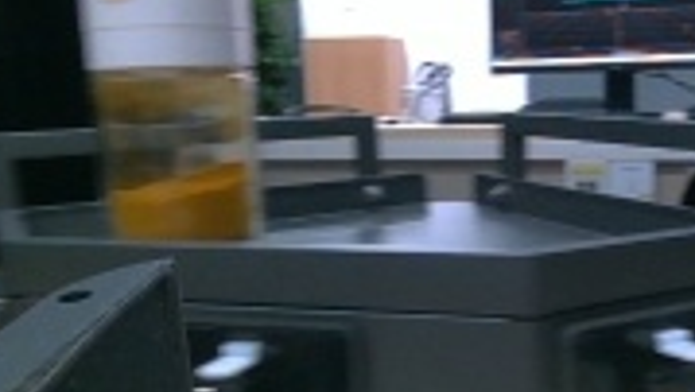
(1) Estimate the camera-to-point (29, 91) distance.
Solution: 1.68 m
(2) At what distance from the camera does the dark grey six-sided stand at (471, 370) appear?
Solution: 0.21 m
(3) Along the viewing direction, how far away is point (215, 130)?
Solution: 0.28 m
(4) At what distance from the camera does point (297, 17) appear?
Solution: 4.40 m
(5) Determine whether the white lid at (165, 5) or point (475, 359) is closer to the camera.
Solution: point (475, 359)
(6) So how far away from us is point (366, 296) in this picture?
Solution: 0.23 m
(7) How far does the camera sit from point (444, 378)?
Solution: 0.22 m
